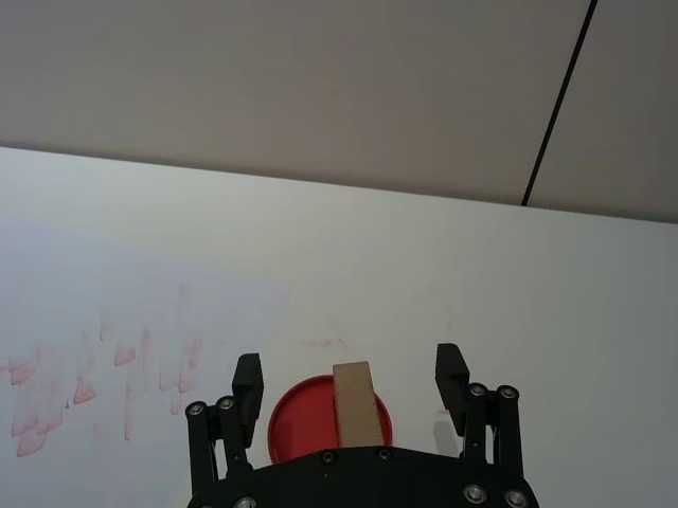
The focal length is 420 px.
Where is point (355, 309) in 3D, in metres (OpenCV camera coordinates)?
(0.013, 0.039, 0.295)

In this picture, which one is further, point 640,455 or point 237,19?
point 237,19

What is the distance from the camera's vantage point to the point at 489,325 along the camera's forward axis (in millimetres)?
282

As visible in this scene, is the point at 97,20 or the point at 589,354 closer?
the point at 589,354

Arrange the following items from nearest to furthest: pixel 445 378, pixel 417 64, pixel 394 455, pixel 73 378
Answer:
pixel 394 455, pixel 445 378, pixel 73 378, pixel 417 64

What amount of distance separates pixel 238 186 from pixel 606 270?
32.6 centimetres

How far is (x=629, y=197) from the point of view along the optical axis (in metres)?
0.356

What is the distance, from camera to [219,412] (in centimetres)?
14.4

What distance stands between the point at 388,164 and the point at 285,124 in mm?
103

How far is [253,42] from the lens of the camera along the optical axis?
0.343 m

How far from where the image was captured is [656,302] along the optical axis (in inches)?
11.61

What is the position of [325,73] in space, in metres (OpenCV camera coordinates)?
(-0.010, -0.151, 0.346)

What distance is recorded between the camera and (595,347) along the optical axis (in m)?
0.267

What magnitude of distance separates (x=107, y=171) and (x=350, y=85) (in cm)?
26.8

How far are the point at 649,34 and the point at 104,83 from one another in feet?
1.484

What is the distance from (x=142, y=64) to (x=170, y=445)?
0.332m

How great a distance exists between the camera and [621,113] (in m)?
0.312

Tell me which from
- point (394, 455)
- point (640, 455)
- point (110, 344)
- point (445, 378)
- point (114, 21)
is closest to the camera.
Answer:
point (394, 455)

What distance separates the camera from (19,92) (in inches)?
16.88

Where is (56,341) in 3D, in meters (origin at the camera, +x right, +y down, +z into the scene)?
(-0.182, 0.056, 0.268)

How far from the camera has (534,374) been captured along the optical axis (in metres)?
0.252

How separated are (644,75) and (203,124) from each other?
1.204 ft
